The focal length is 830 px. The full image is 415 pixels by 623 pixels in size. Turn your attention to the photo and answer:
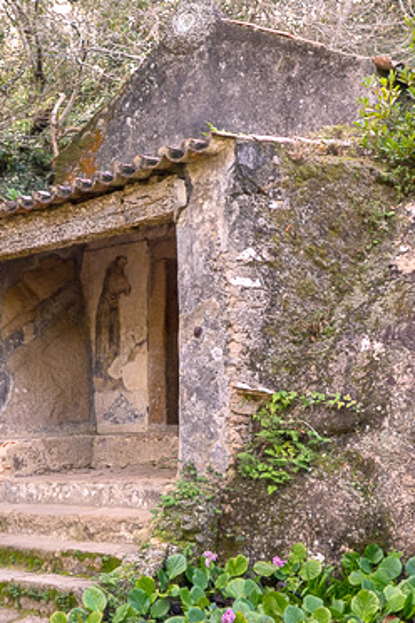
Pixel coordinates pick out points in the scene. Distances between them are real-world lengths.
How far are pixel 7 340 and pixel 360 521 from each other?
398cm

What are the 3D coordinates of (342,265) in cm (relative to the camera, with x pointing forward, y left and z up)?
(566, -89, 30)

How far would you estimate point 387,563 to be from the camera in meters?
4.57

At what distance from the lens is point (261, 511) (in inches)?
197

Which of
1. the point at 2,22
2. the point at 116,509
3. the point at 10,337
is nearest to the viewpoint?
the point at 116,509

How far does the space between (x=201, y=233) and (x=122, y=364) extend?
9.81 ft

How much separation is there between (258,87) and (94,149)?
6.04 ft

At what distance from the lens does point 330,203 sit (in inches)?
225

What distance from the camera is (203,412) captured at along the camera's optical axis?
532 cm

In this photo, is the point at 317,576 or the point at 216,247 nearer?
the point at 317,576

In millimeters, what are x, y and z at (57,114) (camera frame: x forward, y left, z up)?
(10291, 1846, 2406)

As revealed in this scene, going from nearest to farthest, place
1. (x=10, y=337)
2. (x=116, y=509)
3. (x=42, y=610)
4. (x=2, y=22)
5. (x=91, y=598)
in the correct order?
(x=91, y=598)
(x=42, y=610)
(x=116, y=509)
(x=10, y=337)
(x=2, y=22)

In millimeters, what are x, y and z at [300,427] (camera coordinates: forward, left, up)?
(5189, -575, -726)

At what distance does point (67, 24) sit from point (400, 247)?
6972 millimetres

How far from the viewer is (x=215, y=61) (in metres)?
7.48

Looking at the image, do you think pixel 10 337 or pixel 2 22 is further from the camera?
pixel 2 22

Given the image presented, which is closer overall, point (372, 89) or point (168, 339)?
point (372, 89)

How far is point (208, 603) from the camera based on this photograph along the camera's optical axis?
430cm

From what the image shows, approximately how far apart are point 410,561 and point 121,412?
13.2 feet

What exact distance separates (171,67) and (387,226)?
3036 millimetres

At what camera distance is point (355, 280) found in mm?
5645

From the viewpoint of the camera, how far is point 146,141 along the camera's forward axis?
7.83m

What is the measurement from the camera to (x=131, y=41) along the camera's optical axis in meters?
11.6
